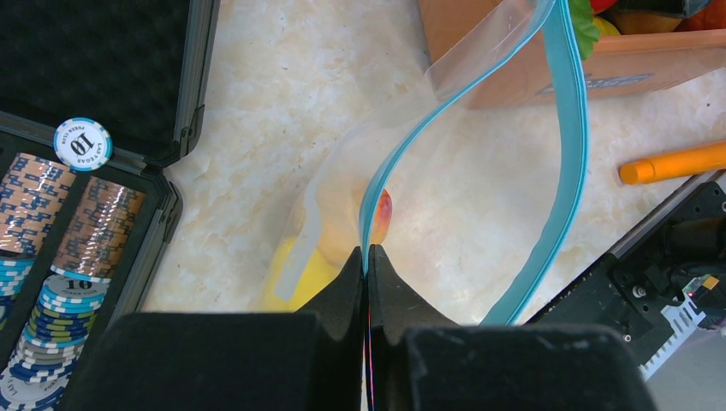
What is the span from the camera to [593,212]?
42.6cm

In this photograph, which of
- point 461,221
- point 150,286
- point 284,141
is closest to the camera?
point 150,286

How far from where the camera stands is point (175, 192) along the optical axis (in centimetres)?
30.8

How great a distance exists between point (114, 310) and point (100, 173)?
10.5 cm

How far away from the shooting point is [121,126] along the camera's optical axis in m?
0.29

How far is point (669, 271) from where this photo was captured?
41.4cm

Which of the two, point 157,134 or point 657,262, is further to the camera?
point 657,262

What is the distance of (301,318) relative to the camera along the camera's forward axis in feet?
0.11

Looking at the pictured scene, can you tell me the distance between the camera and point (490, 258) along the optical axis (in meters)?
0.39

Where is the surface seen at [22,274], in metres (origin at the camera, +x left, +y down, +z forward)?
(0.244, 0.048, 0.258)

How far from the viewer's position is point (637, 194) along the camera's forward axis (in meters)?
0.44

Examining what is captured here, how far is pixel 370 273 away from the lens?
0.11m

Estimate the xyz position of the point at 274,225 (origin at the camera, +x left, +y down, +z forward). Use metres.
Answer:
(0.090, 0.019, 0.354)

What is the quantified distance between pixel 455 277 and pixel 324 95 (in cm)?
23.2

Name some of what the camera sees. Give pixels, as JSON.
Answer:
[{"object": "teal zipper", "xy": [569, 128]}, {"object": "yellow toy fruit", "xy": [306, 276]}]

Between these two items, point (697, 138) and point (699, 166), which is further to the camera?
point (697, 138)

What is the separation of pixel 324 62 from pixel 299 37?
0.04 m

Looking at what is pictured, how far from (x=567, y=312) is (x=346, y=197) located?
27.0 cm
